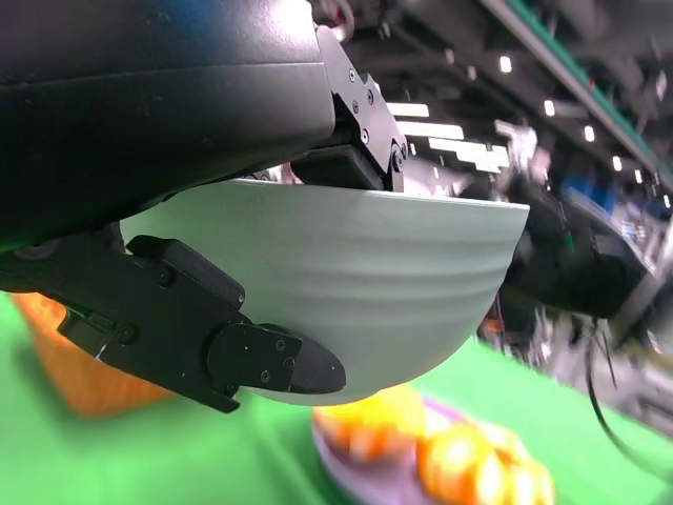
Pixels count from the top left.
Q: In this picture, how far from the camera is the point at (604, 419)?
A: 59 cm
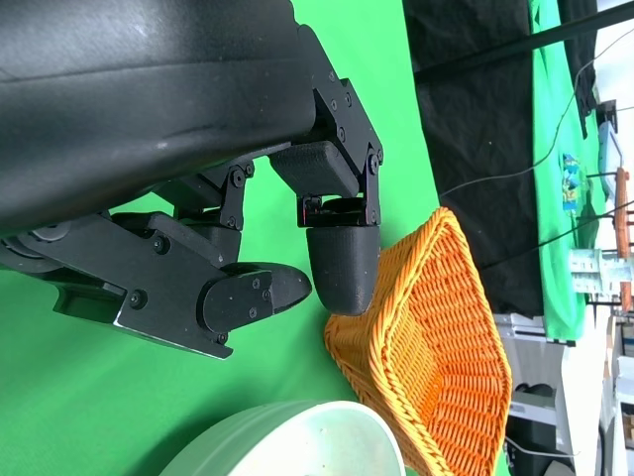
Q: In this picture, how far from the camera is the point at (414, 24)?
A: 75 cm
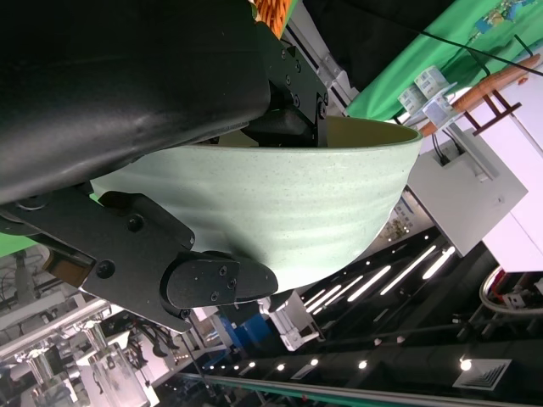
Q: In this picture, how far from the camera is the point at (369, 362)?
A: 504 cm
